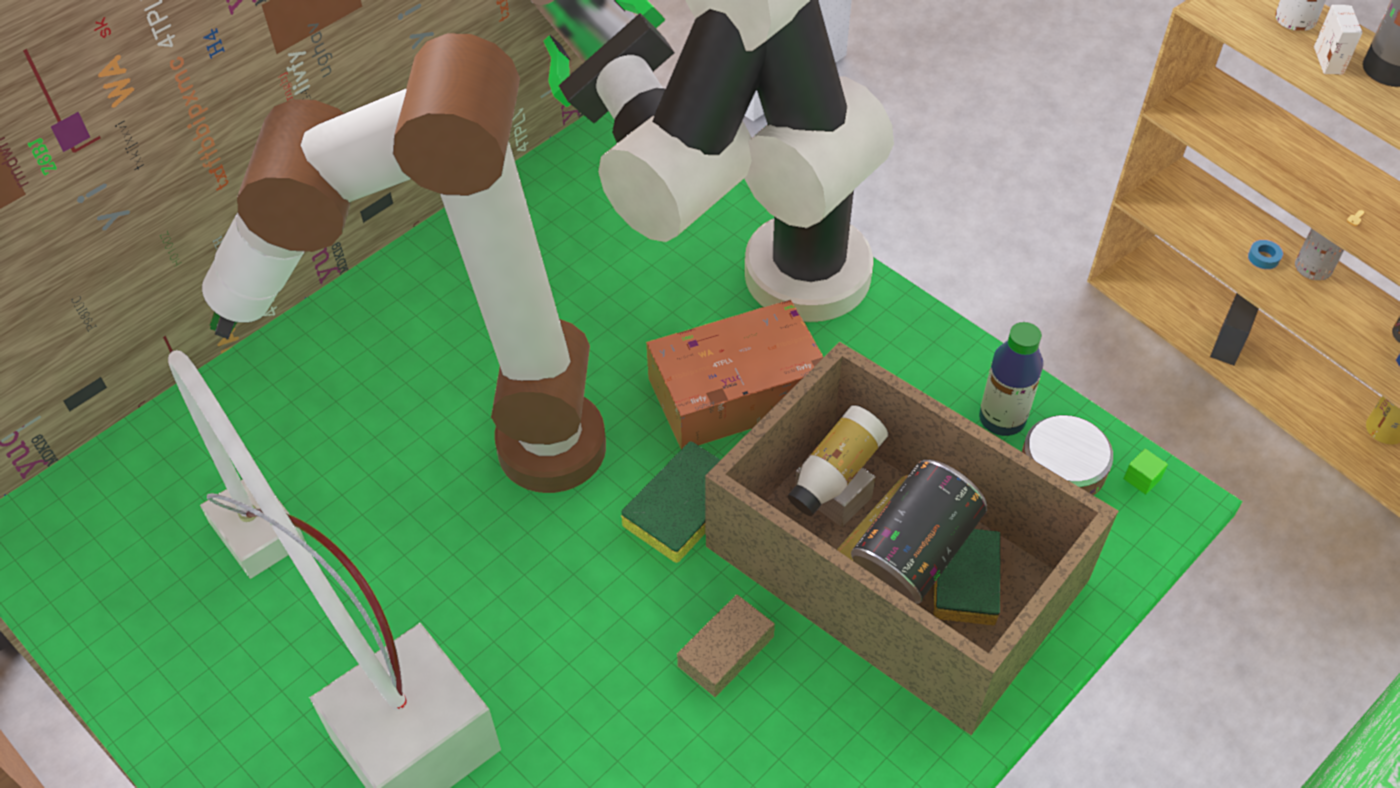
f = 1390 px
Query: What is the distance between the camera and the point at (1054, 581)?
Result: 1.17 m
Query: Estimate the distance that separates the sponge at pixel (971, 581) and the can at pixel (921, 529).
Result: 0.11 m
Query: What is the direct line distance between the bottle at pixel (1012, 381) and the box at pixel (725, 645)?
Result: 0.38 m
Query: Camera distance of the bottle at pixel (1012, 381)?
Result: 1.34 m
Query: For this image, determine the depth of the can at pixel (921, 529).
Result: 1.19 m
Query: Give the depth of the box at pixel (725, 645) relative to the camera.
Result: 1.24 m
